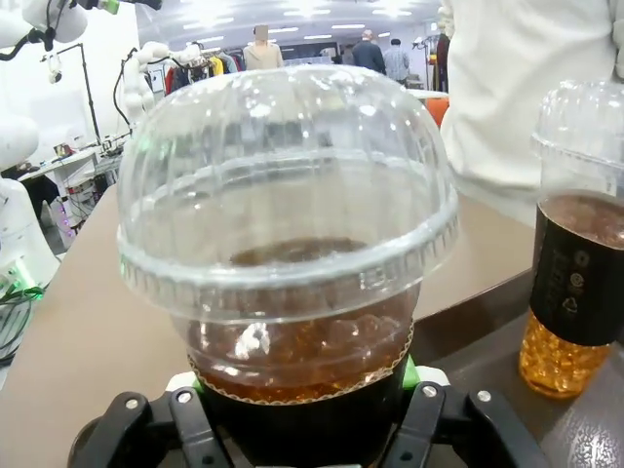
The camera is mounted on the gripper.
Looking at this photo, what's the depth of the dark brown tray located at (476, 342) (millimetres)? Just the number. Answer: 226
